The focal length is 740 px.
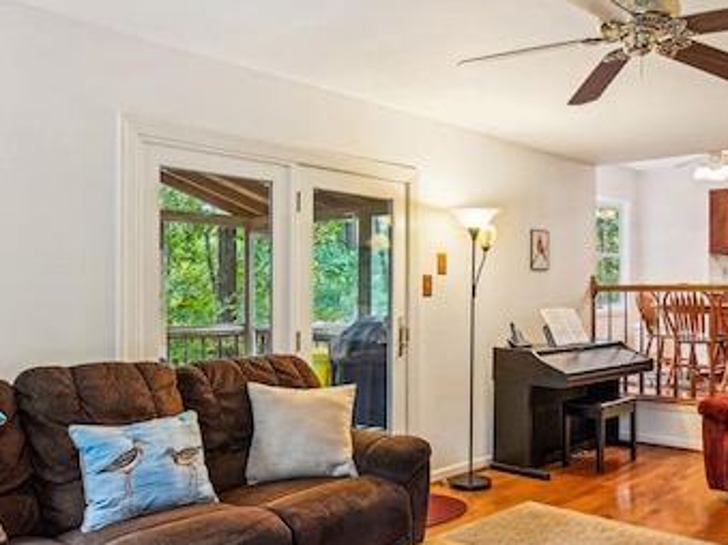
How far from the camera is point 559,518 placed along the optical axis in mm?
3927

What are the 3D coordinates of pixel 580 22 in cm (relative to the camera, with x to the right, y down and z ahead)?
(92, -105, 311)

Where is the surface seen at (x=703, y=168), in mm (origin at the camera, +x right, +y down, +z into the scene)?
(3222, -994, 6756)

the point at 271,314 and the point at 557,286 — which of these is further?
the point at 557,286

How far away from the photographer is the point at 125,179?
138 inches

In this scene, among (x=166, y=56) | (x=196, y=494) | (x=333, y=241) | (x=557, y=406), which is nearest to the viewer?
(x=196, y=494)

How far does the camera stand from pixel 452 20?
10.4 ft

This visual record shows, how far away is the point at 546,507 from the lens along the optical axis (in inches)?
163

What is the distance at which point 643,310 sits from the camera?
20.6 feet

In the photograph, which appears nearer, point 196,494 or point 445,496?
point 196,494

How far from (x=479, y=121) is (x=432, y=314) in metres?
1.31

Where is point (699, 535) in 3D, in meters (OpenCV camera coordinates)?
(1.76, 1.38, 3.59)

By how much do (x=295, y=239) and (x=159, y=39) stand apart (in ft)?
3.81

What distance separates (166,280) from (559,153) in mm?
3484

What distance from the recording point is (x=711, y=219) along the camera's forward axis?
8.40 meters

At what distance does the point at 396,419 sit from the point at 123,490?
7.20 ft

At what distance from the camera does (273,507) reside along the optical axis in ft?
9.04

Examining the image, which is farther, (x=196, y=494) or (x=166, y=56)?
(x=166, y=56)

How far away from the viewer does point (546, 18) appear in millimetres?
3103

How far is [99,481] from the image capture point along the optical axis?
2.70 meters

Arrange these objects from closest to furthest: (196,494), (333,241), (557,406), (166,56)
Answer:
(196,494), (166,56), (333,241), (557,406)

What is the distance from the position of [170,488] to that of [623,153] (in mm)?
4522

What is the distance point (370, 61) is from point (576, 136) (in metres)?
2.09
